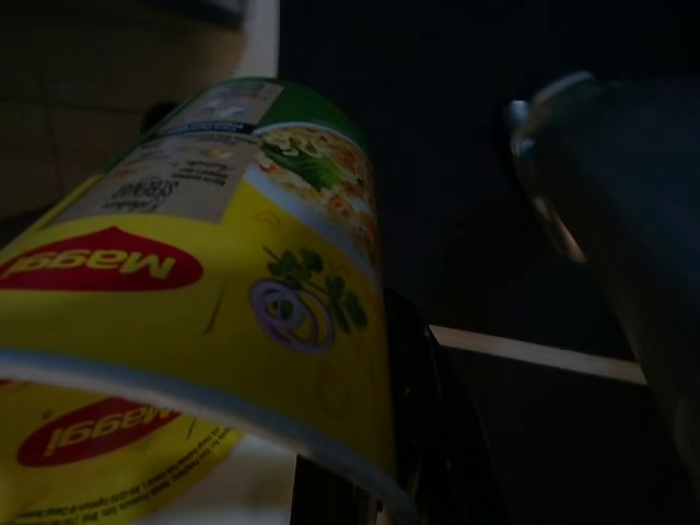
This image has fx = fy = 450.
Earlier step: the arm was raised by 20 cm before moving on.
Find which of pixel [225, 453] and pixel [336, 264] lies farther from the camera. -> pixel [225, 453]
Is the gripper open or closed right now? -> Hard to tell from this view
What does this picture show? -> It shows a close-up of an upside-down yellow and green Maggi noodle cup in a dark setting.
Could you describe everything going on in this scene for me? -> A yellow and green Maggi noodle cup appears upside down in a dimly lit view, with pictures of noodles, herbs and sliced onion on its side. Another yellow printed surface with a Maggi logo shows below its rim. A dark, blurry object is on the right, and the background is mostly dark with a pale line running across it.
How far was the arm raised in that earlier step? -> The arm was raised by 20 cm.
